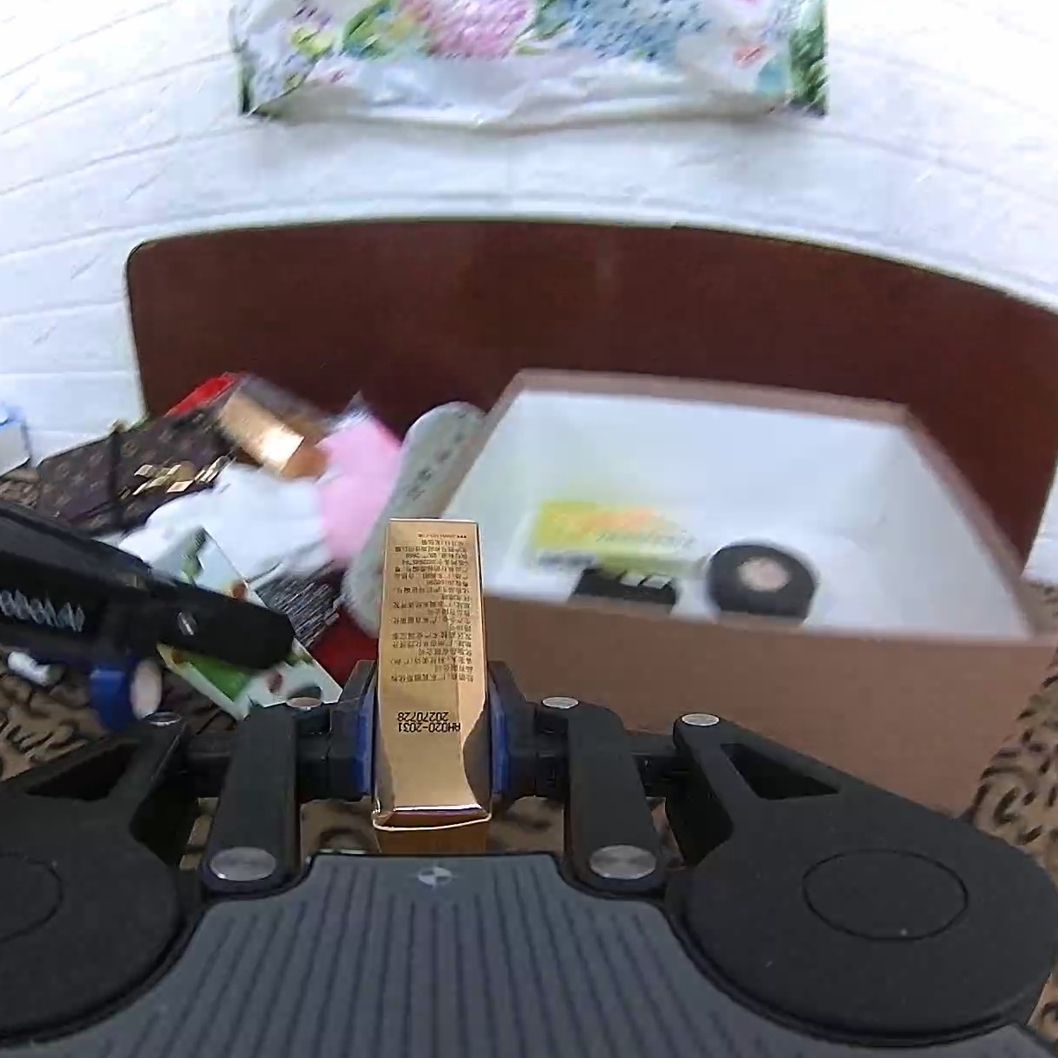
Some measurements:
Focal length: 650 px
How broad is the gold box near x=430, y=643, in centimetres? approximately 2.1 cm
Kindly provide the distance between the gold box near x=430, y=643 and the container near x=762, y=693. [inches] approximately 6.8 in
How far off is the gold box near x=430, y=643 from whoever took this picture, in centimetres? approximately 12.7 cm
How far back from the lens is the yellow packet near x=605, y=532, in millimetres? approximately 454 mm
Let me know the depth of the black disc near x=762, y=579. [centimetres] approximately 39.1 cm
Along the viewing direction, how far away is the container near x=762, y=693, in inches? approximately 9.0 in
